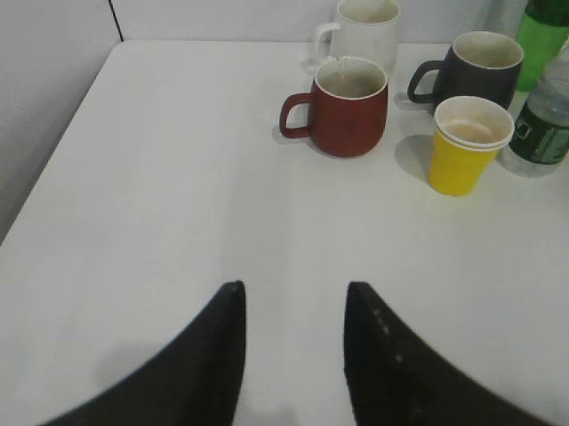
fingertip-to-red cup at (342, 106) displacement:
Right by 5.4 centimetres; up by 0.3 centimetres; forward by 35.0 centimetres
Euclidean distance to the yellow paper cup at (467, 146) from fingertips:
33.2 centimetres
